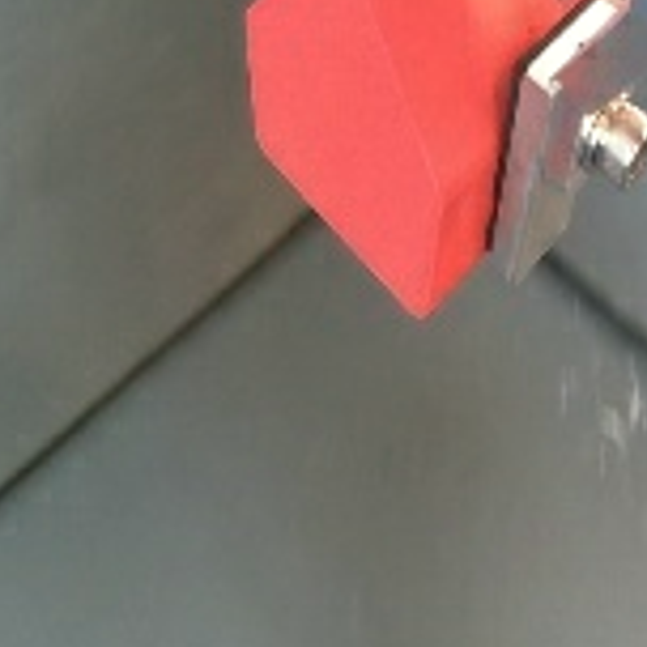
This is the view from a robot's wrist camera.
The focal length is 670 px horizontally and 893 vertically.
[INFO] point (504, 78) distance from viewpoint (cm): 12.2
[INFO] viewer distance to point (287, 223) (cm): 36.2
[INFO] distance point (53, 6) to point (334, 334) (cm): 17.1
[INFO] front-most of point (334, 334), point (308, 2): point (308, 2)
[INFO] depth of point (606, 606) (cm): 27.5
